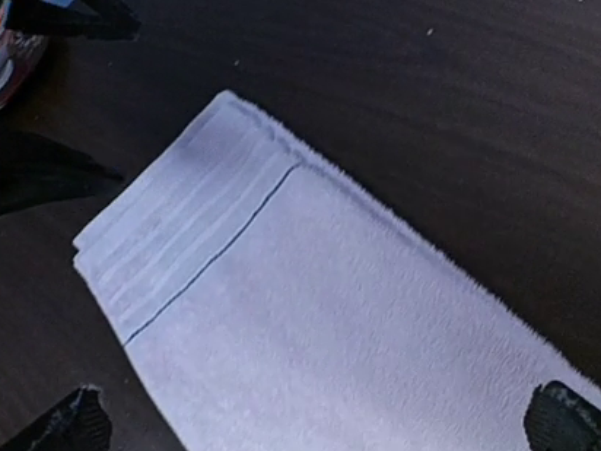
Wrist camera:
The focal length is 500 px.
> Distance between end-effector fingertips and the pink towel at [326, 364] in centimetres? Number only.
14.6
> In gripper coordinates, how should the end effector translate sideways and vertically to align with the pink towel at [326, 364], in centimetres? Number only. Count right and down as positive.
0.5, 9.9
